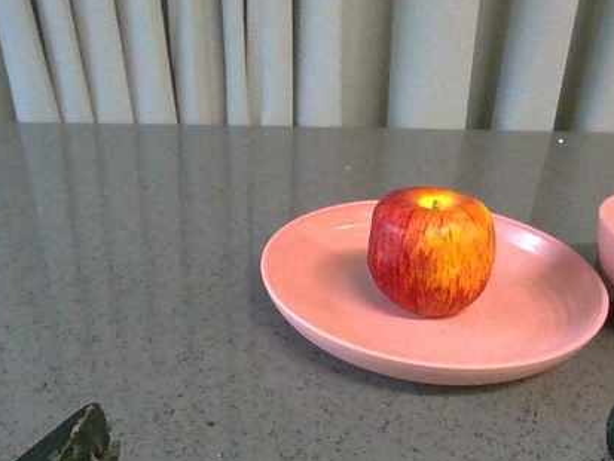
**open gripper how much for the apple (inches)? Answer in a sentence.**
The real-world width of the apple is close to 2.6 inches.

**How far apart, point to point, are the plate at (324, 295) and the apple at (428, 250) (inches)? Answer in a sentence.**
The vector from the plate to the apple has a length of 3.1 inches.

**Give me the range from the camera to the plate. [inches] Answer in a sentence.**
The plate appears at a camera distance of 13.8 inches.

